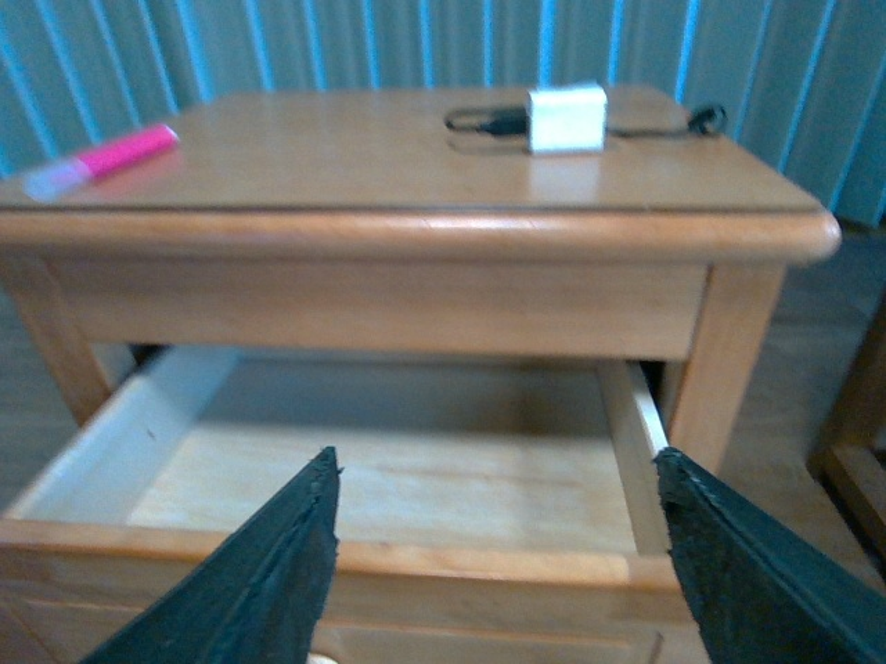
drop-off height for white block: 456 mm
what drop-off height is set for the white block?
The drop-off height for the white block is 456 mm.
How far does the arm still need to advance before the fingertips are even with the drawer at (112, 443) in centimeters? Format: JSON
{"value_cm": 19.8}
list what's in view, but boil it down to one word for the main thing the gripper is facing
Furniture
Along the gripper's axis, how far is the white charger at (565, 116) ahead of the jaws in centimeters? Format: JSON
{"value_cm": 30.0}
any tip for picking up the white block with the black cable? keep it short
Grip the block, avoid snagging the cable
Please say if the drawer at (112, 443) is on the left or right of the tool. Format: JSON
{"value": "left"}
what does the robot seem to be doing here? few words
Opening or closing a drawer
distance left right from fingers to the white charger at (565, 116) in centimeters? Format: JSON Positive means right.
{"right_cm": 6.9}
